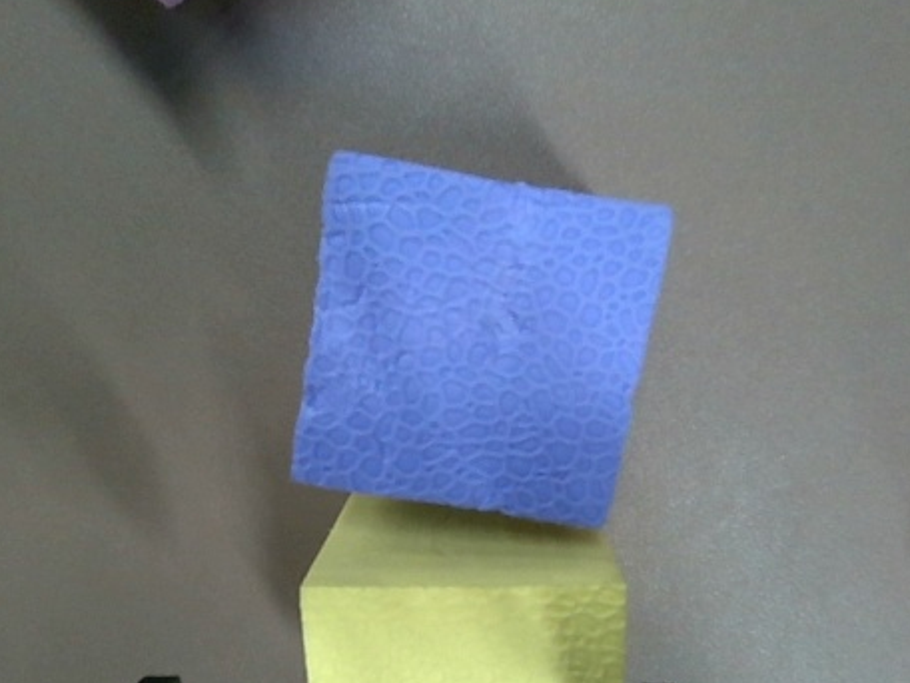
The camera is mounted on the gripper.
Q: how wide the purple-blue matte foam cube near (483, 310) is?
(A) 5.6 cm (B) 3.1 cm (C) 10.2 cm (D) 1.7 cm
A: A
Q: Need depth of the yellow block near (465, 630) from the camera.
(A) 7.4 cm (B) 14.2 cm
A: B
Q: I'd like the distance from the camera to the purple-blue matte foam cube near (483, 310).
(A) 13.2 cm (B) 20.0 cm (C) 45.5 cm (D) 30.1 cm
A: A
